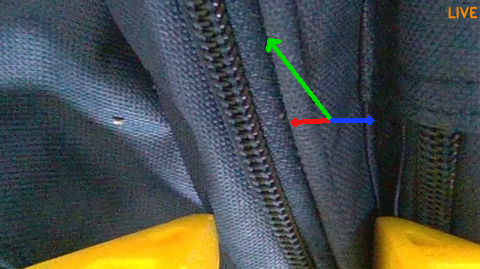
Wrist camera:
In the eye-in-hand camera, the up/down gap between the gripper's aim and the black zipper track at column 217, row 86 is 41 millimeters up.
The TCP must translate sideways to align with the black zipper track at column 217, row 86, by 13 millimeters left.
